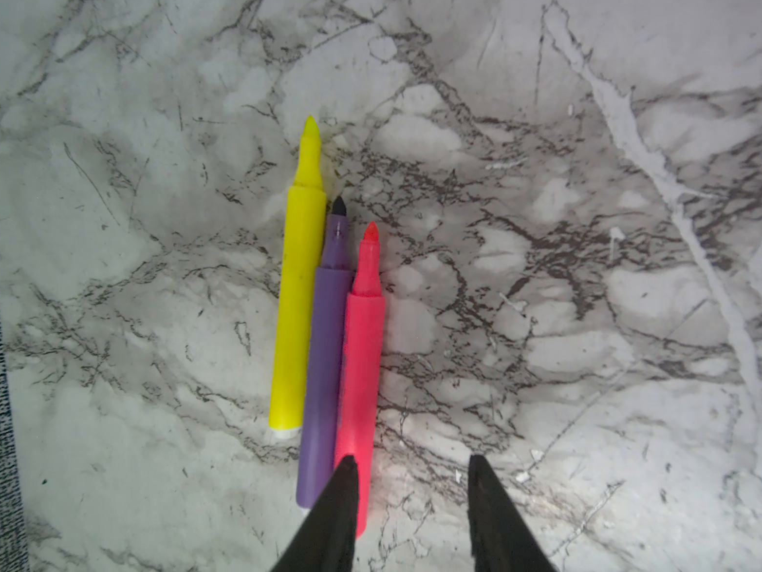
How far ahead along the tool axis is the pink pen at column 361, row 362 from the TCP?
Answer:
0.038 m
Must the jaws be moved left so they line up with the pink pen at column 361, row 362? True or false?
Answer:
true
